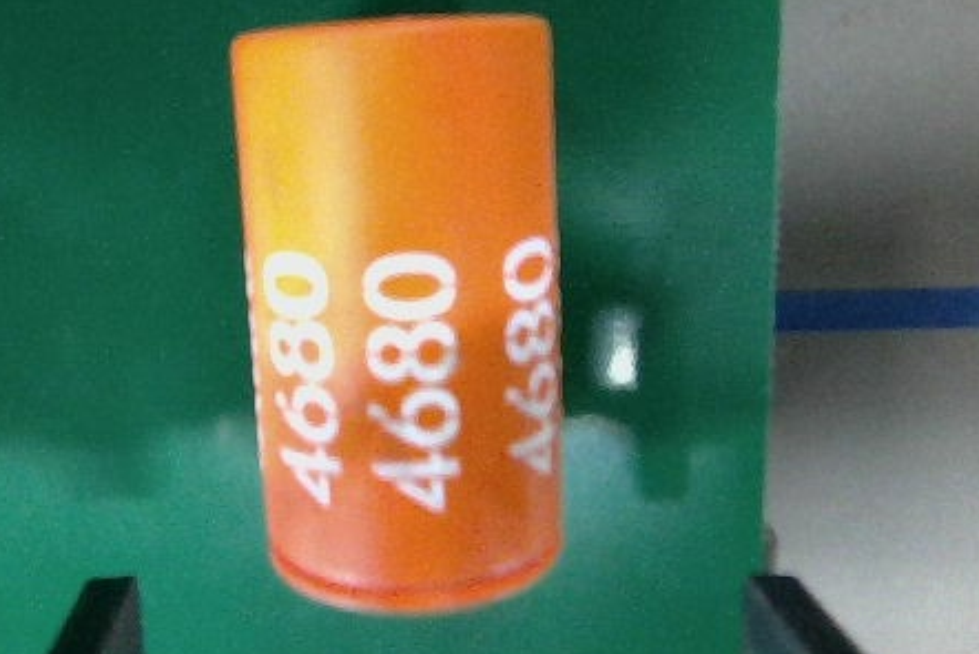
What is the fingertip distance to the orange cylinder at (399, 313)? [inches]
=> 2.0 inches
